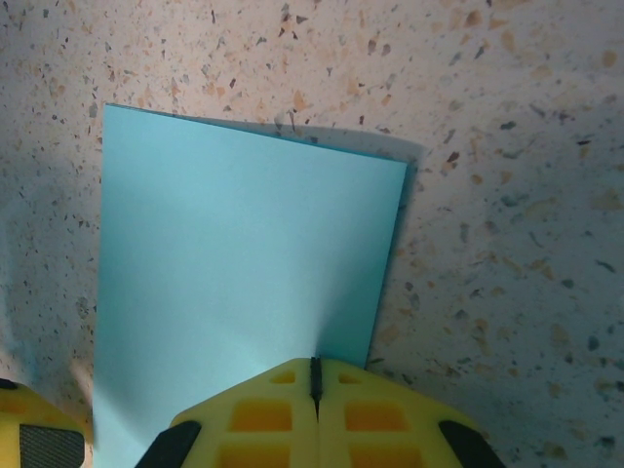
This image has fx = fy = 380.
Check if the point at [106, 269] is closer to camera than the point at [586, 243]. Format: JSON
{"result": false}
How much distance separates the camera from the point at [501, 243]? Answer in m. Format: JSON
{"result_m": 0.071}
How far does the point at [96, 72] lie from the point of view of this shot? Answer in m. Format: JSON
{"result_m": 0.119}
